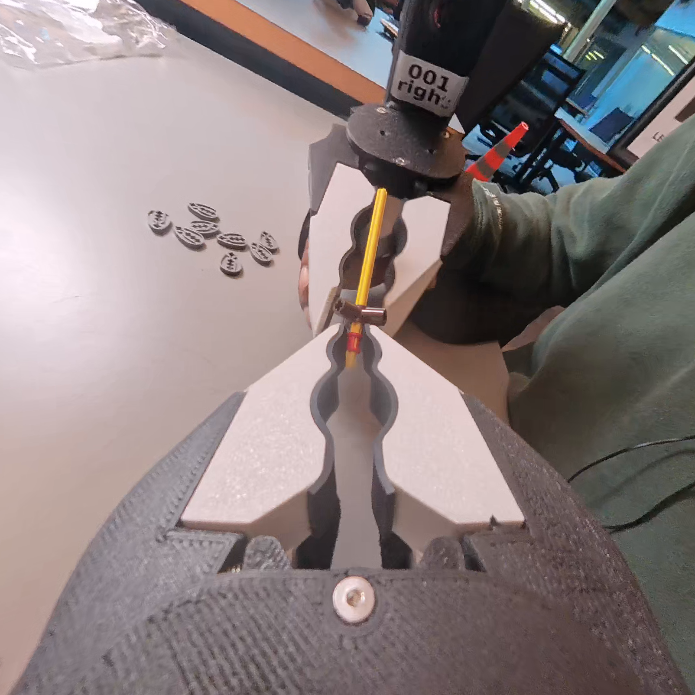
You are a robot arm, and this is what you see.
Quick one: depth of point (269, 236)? About 12.2 inches.
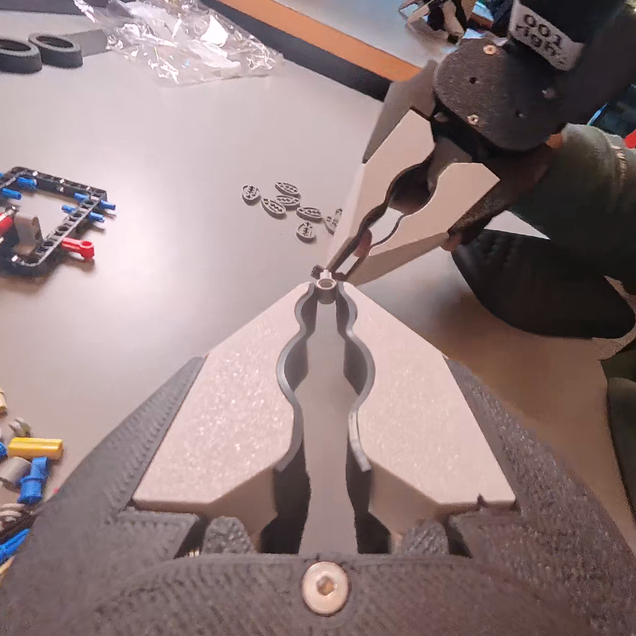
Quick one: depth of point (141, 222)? About 10.5 inches.
